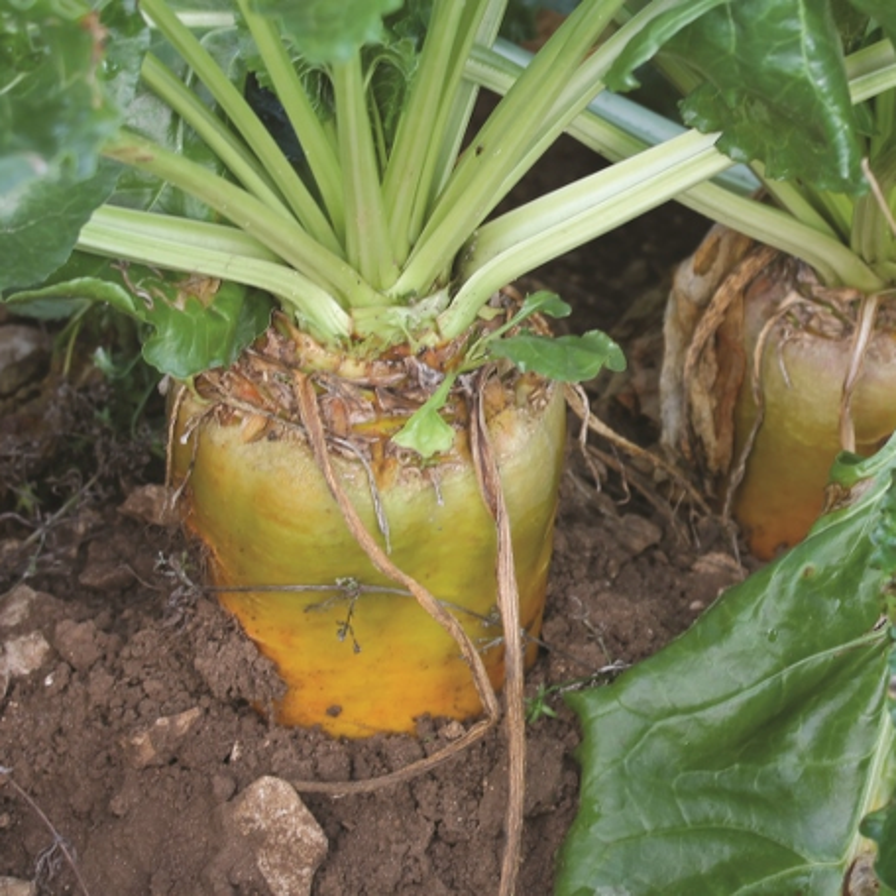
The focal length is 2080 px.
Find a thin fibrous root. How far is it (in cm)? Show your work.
Location: (413, 588)
Edges: (299, 372), (437, 765)
Size in pixels = √((437 − 299)² + (765 − 372)²) = 417 px
Physical size ≈ 13.0 cm
Distance from the camera = focal length × physical size / size in pixels = 2080 × 13.0 / 417 = 64.8 cm
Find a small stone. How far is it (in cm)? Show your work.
Location: (160, 739)
Edges: (128, 761), (201, 710)
Size in pixels = √((201 − 128)² + (761 − 710)²) = 89 px
Physical size ≈ 3.0 cm
Distance from the camera = focal length × physical size / size in pixels = 2080 × 3.0 / 89 = 70.1 cm
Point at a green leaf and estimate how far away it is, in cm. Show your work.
Location: (560, 354)
Edges: (488, 348), (623, 358)
Size in pixels = √((623 − 488)² + (358 − 348)²) = 135 px
Physical size ≈ 4.1 cm
Distance from the camera = focal length × physical size / size in pixels = 2080 × 4.1 / 135 = 63.2 cm
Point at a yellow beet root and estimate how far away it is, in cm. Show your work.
Location: (315, 547)
Edges: (189, 527), (547, 574)
Size in pixels = √((547 − 189)² + (574 − 527)²) = 361 px
Physical size ≈ 11.7 cm
Distance from the camera = focal length × physical size / size in pixels = 2080 × 11.7 / 361 = 67.4 cm
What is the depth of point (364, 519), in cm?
65.2
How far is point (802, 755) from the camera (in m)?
0.642
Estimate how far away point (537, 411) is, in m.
0.676
